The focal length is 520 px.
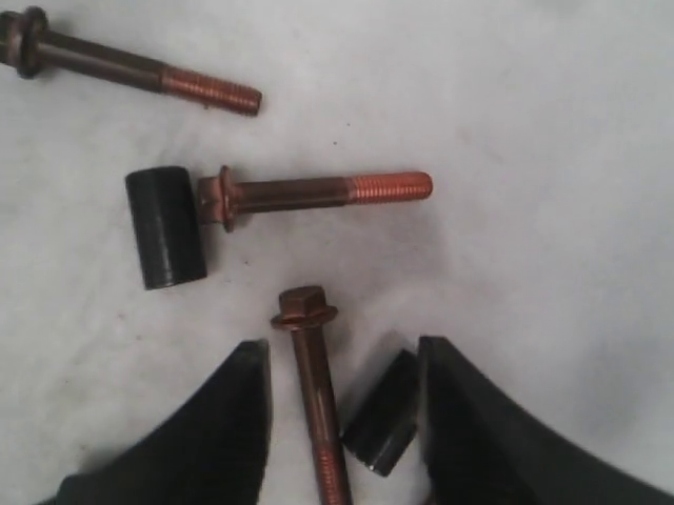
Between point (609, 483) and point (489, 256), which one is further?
point (489, 256)

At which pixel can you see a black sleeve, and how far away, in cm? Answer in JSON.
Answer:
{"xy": [381, 426], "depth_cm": 15.5}

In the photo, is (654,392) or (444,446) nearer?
(444,446)

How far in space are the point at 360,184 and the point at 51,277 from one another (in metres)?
0.096

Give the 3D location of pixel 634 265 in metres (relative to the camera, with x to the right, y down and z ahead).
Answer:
(0.107, 0.013, 0.189)

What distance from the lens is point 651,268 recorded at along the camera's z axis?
0.624ft

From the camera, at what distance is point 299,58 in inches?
6.78

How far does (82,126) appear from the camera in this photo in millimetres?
157

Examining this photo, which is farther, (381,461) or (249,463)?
(381,461)

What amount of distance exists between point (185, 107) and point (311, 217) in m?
0.052

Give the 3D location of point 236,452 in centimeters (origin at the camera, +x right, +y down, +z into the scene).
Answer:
(-1.6, 3.6, 8.5)

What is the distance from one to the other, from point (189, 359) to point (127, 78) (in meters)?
0.086

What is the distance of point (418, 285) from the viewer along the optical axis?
174 millimetres

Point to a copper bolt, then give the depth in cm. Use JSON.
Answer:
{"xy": [317, 405], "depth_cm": 15.7}

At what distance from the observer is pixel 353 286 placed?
17.0cm

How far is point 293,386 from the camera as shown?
0.165 meters

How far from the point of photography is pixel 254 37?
170 mm

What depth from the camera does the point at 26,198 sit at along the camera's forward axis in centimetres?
15.3

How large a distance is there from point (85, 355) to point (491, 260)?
0.433 feet
